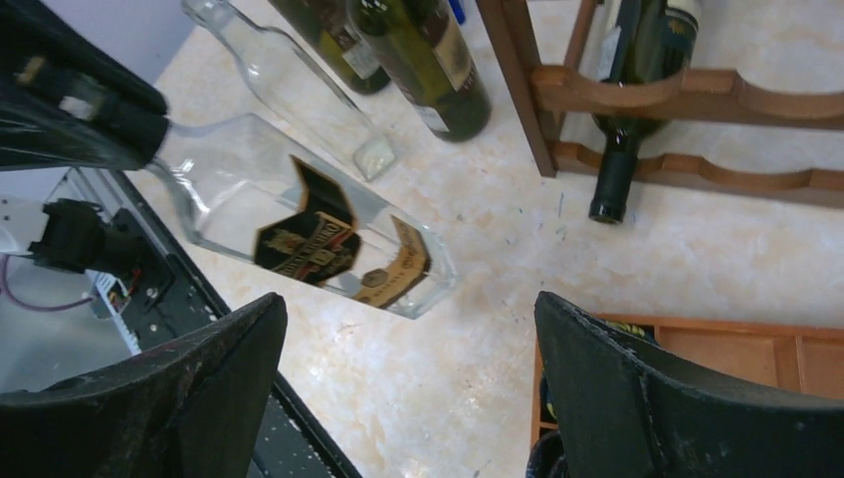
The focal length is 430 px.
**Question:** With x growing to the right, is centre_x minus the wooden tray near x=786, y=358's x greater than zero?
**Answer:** no

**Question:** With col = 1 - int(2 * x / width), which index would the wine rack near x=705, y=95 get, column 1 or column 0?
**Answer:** column 0

